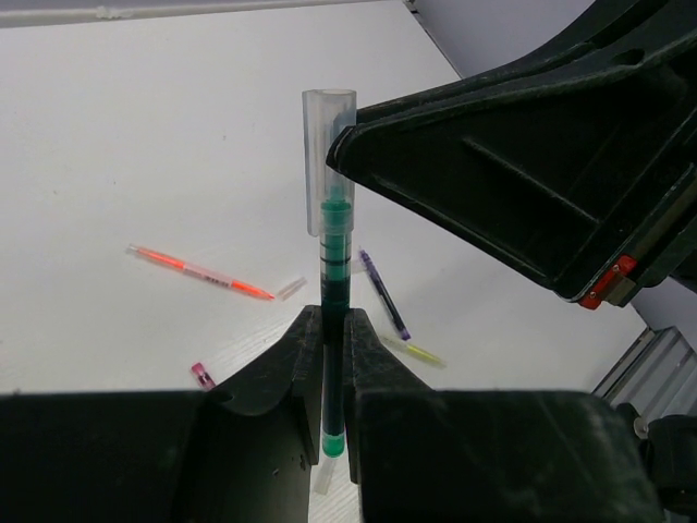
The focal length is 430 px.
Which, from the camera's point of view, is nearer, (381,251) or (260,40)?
(381,251)

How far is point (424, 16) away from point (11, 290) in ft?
2.620

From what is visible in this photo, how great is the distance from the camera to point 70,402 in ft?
0.111

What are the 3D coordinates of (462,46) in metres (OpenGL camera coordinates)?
(0.203, 0.406, -0.776)

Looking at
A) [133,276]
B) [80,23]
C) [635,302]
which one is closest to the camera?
[133,276]

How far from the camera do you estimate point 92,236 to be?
39.4cm

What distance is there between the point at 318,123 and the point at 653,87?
0.302 ft

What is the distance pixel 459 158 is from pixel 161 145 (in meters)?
0.426

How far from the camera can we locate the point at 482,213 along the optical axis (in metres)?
0.132

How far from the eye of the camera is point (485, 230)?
5.37 inches

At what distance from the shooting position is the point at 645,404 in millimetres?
584

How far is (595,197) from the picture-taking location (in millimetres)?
131

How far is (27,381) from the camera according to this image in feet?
1.086

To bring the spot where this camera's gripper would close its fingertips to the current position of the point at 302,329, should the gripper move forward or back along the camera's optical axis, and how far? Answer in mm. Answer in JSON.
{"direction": "back", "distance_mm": 32}

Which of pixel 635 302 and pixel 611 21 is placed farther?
pixel 635 302

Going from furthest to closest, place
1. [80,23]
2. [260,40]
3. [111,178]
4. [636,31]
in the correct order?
[260,40]
[80,23]
[111,178]
[636,31]

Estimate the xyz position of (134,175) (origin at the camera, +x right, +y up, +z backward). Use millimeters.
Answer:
(-223, 94, -434)

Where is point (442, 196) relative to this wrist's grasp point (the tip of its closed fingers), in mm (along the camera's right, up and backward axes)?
(33, 37, 23)

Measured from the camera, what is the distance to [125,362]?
1.193ft

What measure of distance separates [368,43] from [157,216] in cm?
45.3

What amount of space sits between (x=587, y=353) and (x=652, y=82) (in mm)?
557

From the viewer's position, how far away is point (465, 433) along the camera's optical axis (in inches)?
1.25

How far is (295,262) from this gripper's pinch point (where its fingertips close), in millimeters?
323

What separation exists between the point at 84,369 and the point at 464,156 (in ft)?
1.181

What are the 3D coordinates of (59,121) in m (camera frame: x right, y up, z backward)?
(-0.296, 0.148, -0.426)

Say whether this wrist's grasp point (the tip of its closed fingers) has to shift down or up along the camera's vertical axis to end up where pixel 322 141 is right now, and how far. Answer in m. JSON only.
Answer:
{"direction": "up", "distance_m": 0.053}

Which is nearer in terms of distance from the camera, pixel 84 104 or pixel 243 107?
pixel 84 104
